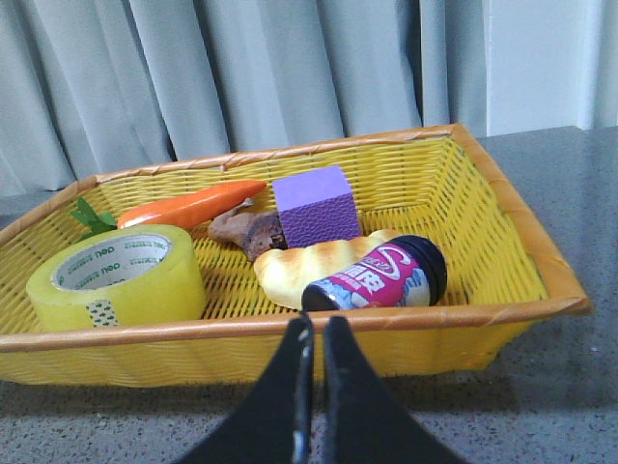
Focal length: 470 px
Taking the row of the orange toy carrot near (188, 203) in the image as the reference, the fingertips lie below it.
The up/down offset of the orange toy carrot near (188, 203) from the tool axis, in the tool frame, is 70 millimetres down.
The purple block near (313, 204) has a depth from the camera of 356 millimetres.
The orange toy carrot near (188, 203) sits 448 millimetres from the camera.
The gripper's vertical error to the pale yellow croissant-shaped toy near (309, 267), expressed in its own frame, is 68 millimetres down.
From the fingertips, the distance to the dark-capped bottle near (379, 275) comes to 156 millimetres.
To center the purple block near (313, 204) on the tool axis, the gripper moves 3 millimetres right and 42 millimetres down.
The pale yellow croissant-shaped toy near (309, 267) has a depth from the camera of 314 millimetres.
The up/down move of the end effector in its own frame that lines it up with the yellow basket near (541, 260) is 24 millimetres down.
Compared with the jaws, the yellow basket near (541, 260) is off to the right.
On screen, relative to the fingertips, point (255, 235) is higher.
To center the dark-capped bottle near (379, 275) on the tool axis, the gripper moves 39 millimetres right and 52 millimetres down.
